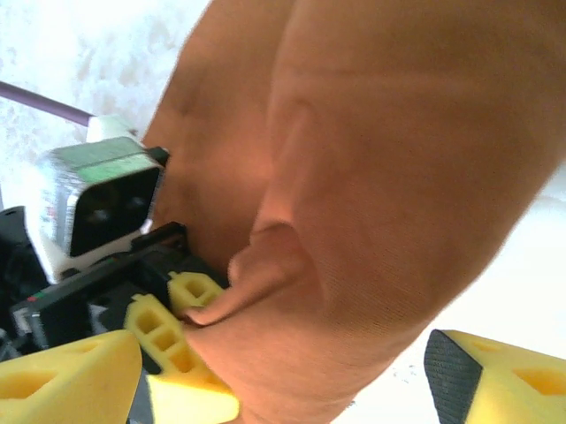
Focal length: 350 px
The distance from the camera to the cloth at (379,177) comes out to 3.9 in.
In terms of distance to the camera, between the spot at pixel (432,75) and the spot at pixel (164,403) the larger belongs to the spot at pixel (164,403).
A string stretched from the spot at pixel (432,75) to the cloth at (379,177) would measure 1.2 in.
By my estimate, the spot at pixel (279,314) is 4.0 in from the camera.
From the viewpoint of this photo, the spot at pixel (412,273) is 3.5 in away.
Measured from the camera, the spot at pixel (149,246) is 7.7 in away.
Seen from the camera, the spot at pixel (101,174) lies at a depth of 5.1 in.
